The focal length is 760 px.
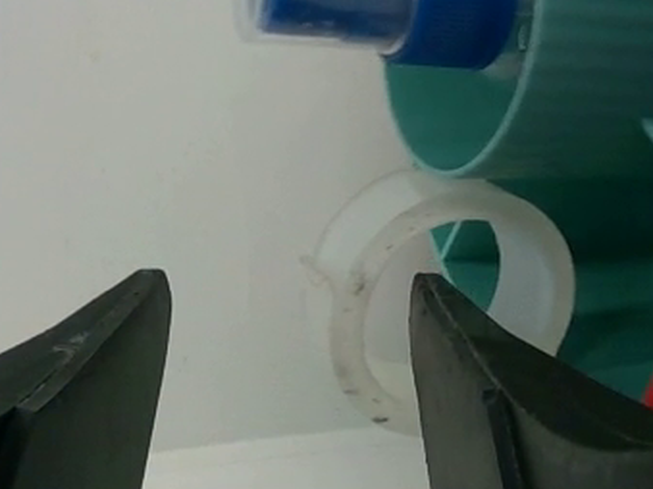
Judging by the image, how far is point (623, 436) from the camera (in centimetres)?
7.0

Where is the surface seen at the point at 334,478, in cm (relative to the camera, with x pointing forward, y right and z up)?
(46.0, 0.5, -14.1)

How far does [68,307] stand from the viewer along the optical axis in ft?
1.383

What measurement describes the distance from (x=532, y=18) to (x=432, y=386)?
0.060 m

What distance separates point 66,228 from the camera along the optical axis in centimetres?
40.3

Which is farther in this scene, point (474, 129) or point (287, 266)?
point (287, 266)

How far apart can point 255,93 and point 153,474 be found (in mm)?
234

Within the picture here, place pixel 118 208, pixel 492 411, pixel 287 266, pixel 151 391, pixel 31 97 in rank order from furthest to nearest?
pixel 287 266 > pixel 118 208 > pixel 31 97 > pixel 151 391 > pixel 492 411

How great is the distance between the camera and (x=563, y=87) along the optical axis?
11.3cm

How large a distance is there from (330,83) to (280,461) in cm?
23.3

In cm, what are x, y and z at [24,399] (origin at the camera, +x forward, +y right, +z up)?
(8.6, -3.5, -1.8)

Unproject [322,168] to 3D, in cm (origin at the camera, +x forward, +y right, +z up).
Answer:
(42.8, -0.2, 4.4)

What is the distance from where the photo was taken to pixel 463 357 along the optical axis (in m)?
0.100

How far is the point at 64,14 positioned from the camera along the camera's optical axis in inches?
14.20

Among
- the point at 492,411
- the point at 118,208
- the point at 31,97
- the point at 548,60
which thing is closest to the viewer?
the point at 492,411

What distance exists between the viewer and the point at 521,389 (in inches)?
3.47

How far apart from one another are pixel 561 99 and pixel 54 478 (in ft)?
0.289

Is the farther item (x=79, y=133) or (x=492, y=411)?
(x=79, y=133)

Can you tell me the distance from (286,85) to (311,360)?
0.175 m

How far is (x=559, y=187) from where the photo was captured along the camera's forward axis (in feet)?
0.603

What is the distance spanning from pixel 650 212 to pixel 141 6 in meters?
0.272

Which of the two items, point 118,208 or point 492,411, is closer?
point 492,411

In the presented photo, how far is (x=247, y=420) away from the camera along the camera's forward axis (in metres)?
0.482
